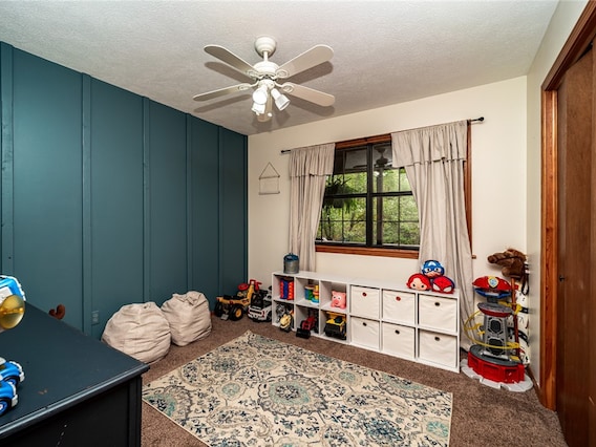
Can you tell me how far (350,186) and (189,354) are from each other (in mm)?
2656

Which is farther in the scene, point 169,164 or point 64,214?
point 169,164

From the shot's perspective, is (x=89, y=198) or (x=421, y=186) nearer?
(x=89, y=198)

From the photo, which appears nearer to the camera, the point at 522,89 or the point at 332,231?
the point at 522,89

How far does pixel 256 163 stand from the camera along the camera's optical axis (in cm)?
434

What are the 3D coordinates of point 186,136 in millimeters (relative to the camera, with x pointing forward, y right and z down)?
(3447, -1414, -1088)

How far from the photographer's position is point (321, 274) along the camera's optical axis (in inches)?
142

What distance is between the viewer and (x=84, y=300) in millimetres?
2508

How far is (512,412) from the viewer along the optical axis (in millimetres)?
1999

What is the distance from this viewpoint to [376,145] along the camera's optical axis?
3448mm

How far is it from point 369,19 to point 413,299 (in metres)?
2.37

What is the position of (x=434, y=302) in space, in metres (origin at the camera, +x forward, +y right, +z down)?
(2.71, 1.28, 0.75)

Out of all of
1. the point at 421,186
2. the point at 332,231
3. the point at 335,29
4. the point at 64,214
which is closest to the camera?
the point at 335,29

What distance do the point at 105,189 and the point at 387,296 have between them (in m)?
3.04

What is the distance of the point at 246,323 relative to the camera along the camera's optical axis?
355 centimetres

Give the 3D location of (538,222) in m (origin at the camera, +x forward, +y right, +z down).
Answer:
(2.23, 1.82, 0.00)

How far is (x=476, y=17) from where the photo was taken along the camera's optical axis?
1924 millimetres

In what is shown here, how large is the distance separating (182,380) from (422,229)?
272 centimetres

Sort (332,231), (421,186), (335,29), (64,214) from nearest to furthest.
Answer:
(335,29) → (64,214) → (421,186) → (332,231)

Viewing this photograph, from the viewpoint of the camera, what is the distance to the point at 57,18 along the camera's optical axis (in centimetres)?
179

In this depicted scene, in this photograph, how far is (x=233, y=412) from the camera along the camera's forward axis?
1.90 metres

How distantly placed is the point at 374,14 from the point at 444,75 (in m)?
1.18

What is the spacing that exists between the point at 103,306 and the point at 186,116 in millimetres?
2354
